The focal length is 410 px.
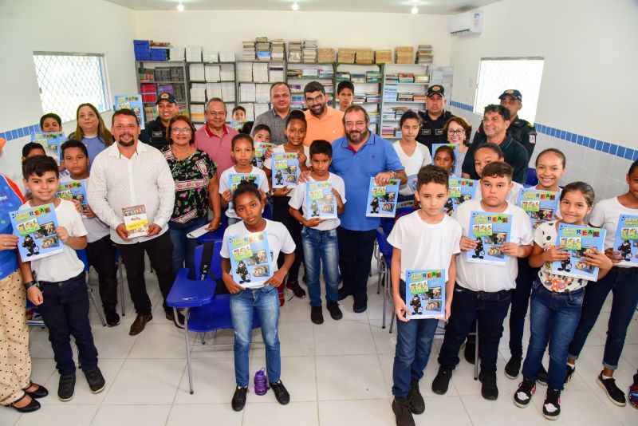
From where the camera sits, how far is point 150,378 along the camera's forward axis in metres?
2.86

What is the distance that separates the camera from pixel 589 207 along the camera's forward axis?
7.43ft

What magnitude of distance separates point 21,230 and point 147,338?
4.46 feet

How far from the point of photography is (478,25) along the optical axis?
7160 mm

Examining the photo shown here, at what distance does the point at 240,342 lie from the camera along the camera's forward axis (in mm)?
2520

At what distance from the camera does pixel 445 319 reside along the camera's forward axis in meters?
2.38

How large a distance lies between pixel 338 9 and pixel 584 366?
754 centimetres

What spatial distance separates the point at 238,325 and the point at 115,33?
6.97m

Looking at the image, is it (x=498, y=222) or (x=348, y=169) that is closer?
(x=498, y=222)

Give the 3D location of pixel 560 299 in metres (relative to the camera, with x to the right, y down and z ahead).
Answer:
(1.40, 0.50, 2.38)

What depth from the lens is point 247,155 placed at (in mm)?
3199

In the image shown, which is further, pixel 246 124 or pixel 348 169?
pixel 246 124

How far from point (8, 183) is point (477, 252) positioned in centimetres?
279

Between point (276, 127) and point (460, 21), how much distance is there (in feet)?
17.6

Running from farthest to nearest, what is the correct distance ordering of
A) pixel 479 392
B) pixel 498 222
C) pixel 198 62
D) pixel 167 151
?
pixel 198 62
pixel 167 151
pixel 479 392
pixel 498 222

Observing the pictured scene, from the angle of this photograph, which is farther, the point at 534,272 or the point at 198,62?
the point at 198,62

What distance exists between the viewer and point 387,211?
320 centimetres

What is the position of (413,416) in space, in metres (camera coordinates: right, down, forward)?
(0.59, 1.27, 2.57)

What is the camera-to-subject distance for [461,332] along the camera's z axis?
104 inches

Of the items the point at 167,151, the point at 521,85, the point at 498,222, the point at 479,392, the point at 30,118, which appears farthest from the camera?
the point at 521,85

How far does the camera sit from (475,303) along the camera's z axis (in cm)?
253

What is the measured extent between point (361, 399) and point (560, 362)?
49.2 inches

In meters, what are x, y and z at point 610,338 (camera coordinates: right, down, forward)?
(1.91, 0.83, 2.71)
